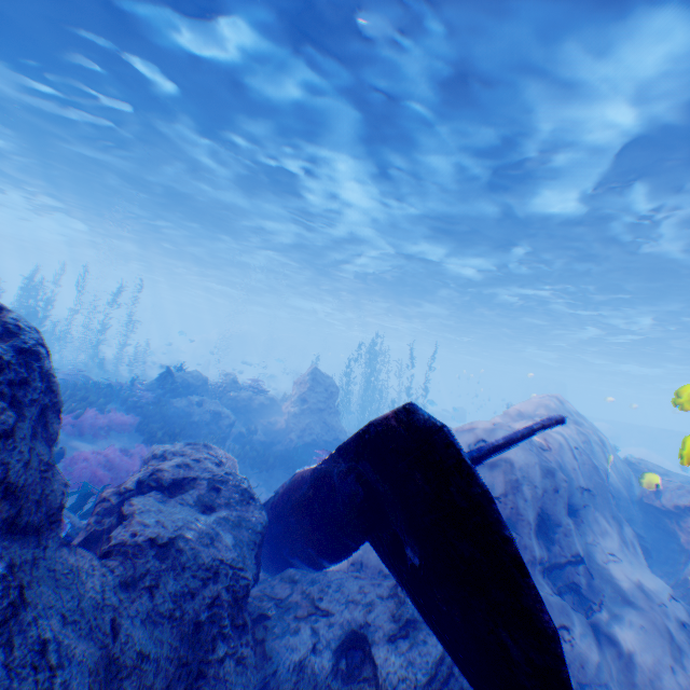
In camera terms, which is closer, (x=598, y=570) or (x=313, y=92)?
(x=598, y=570)

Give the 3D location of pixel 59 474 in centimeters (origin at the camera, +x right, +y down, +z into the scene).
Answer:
(-281, 128, 340)

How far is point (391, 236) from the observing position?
19250mm

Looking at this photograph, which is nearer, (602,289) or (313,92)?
(313,92)

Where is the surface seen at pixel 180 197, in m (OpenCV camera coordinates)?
(-9.58, -8.58, 20.11)

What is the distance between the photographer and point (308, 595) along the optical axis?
15.8 feet

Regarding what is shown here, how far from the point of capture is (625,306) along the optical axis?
22.1 meters

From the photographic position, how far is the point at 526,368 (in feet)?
189

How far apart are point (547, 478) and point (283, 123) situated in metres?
13.3

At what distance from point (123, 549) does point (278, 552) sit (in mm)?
3056

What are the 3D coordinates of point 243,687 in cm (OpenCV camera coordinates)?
(-99, 334, 336)

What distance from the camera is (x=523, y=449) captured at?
754 centimetres

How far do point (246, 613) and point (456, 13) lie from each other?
1156 cm

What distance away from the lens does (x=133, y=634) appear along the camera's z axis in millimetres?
2799

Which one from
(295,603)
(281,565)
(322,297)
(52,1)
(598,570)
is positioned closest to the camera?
(295,603)

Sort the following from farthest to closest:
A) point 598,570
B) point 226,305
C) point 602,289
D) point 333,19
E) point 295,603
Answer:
point 226,305, point 602,289, point 333,19, point 598,570, point 295,603

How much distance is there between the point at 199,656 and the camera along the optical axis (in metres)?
3.30

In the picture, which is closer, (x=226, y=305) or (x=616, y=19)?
(x=616, y=19)

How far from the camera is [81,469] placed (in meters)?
8.16

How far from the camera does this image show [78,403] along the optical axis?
10.4 meters

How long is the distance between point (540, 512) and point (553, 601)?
5.21ft

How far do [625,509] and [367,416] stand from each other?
682 inches

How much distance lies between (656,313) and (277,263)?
88.2 feet
